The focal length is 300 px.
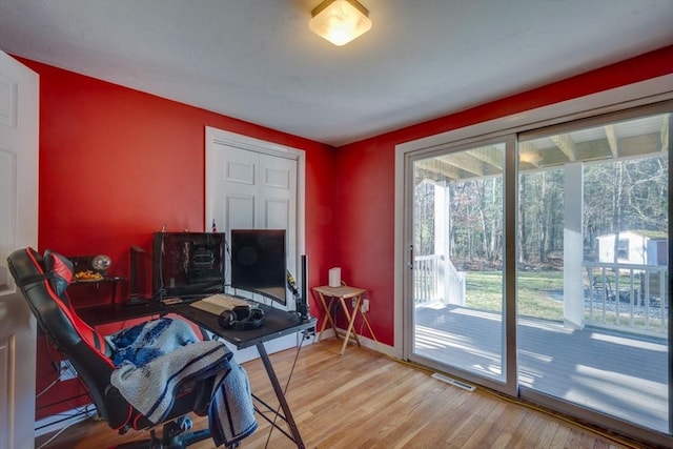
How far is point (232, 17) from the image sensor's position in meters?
1.51

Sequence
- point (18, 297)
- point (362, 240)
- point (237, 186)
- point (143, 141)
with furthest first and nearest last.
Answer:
point (362, 240) > point (237, 186) > point (143, 141) > point (18, 297)

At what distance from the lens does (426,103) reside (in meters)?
2.52

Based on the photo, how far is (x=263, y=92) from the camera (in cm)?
233

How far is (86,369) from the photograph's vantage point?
1.14 meters

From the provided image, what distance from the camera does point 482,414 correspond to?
2127 millimetres

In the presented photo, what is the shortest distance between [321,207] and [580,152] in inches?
95.8

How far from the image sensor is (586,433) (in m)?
1.92

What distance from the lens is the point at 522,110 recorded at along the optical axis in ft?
7.50

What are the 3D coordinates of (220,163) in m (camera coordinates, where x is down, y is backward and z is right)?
(-0.56, -2.80, -1.07)

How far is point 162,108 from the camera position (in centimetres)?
243

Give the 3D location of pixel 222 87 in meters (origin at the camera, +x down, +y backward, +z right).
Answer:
(-1.02, -2.26, -0.85)

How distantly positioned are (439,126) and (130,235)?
2718mm

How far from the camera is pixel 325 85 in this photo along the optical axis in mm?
2236

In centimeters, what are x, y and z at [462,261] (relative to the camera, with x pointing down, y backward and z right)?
(33, -275, 114)

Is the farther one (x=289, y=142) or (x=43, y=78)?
(x=289, y=142)

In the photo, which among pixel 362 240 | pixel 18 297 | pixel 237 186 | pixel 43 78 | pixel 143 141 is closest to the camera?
pixel 18 297

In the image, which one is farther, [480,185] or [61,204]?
[480,185]

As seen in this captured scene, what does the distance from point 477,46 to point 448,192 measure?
1.34 metres

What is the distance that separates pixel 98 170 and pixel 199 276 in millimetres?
1008

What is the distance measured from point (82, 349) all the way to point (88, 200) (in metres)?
1.37

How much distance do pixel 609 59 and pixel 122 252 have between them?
3469 mm

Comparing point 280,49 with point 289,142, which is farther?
point 289,142
